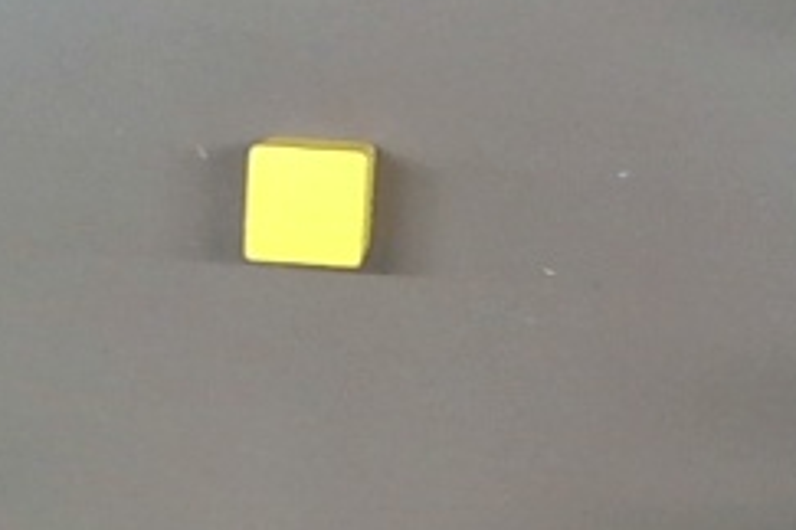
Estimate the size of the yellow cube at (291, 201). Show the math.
Real size ≈ 5.2 cm
Endpoints: (245, 199), (370, 206)
Size in pixels = √((370 − 245)² + (206 − 199)²) = 125 px
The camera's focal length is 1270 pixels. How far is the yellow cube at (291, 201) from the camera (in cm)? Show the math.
Distance from the camera = focal length × real size / size in pixels = 1270 × 5.2 / 125 = 52.8 cm
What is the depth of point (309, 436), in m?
0.605
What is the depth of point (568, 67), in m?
0.565
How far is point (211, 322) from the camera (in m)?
0.596
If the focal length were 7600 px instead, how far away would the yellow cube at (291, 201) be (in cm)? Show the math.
Distance from the camera = focal length × real size / size in pixels = 7600 × 5.2 / 125 = 316.2 cm
